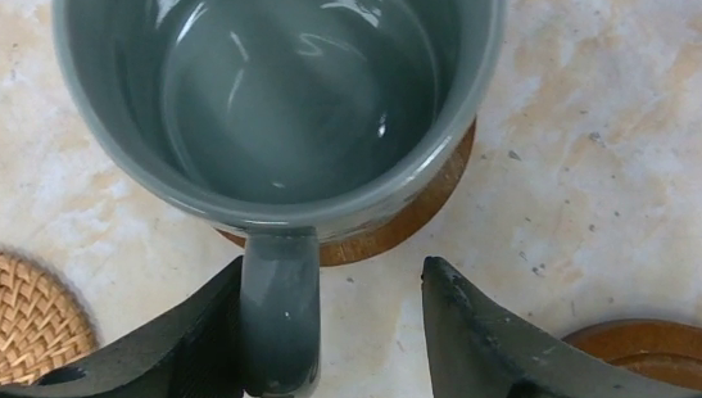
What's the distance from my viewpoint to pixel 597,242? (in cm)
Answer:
19.7 centimeters.
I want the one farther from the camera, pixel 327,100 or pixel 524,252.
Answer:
That would be pixel 524,252.
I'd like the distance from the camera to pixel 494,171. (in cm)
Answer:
It's about 20.0 centimeters away.
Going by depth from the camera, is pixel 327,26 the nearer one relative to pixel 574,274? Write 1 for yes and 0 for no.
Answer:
1
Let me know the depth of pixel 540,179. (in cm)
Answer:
Roughly 19.9 centimeters from the viewpoint.
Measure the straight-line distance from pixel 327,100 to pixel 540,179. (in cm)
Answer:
Roughly 8.8 centimeters in a straight line.
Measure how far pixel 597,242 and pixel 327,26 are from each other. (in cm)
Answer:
Roughly 12.1 centimeters.
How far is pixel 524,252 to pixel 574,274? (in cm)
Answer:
Straight line: 1.9 centimeters.
